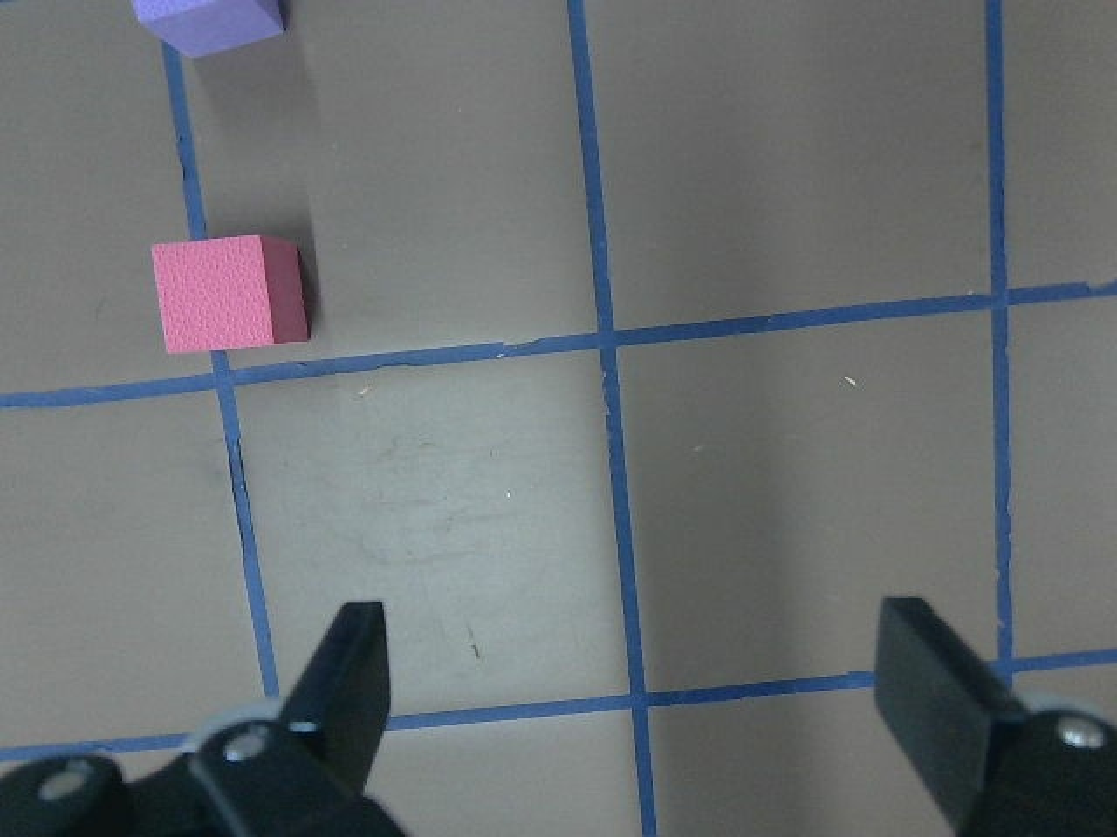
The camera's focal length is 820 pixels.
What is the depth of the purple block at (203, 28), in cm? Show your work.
Physical size ~ 7.0 cm
Endpoints: (149, 28), (281, 28)
Size in pixels = 281 - 149 = 132 px
Distance = focal length * physical size / size in pixels = 820 * 7.0 / 132 = 43.5 cm
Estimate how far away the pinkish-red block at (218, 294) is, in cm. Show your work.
Physical size ~ 7.7 cm
Endpoints: (160, 300), (301, 286)
Size in pixels = sqrt((301 - 160)**2 + (300 - 286)**2) = 142 px
Distance = focal length * physical size / size in pixels = 820 * 7.7 / 142 = 44.5 cm
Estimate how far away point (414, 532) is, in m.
0.522
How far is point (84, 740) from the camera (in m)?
0.546
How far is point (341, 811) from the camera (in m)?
0.080
